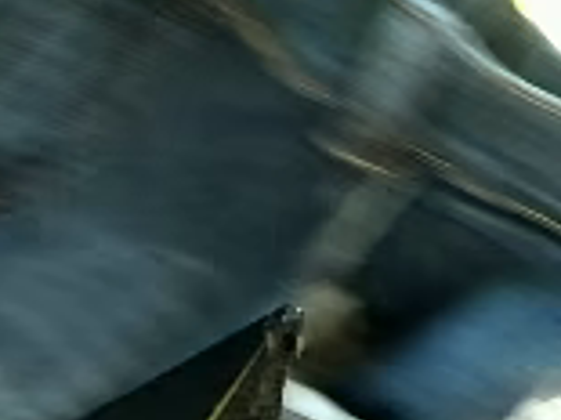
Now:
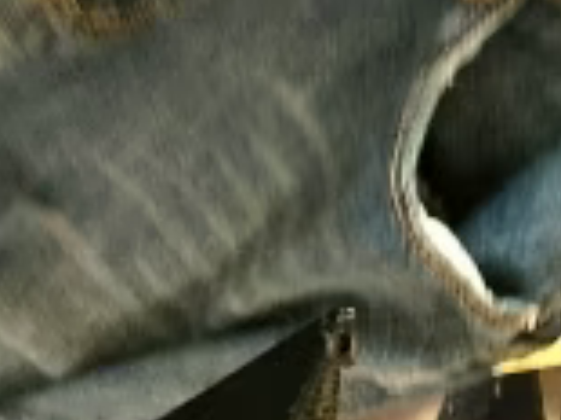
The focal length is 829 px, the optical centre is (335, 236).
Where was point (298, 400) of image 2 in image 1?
on the gripper
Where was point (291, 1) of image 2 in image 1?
out of view
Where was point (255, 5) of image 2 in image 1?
out of view
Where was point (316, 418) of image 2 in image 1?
on the gripper
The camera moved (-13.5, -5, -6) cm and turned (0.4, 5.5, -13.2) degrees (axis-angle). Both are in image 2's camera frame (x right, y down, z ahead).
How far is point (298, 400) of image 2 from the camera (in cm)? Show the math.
Match in image 1: it moves with the camera, so can't triangulate
Estimated depth: about 12.7 cm
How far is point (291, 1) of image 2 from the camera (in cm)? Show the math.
Match in image 1: out of view, so can't triangulate
Estimated depth: about 23.7 cm
